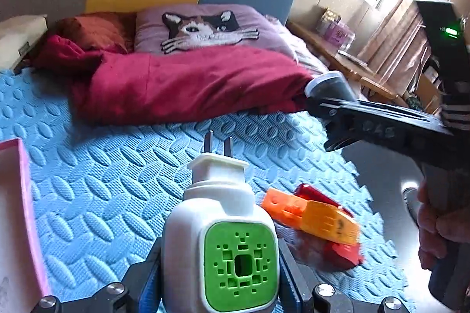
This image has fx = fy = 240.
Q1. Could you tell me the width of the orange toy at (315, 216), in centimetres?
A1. Close to 2.6 cm.

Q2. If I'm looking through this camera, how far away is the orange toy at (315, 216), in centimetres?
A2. The camera is 17.6 cm from the orange toy at (315, 216).

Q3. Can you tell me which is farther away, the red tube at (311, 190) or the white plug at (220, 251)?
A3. The red tube, by depth.

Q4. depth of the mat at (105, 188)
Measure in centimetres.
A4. 18.3 cm or so.

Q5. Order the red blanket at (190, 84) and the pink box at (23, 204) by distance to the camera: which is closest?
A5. the pink box

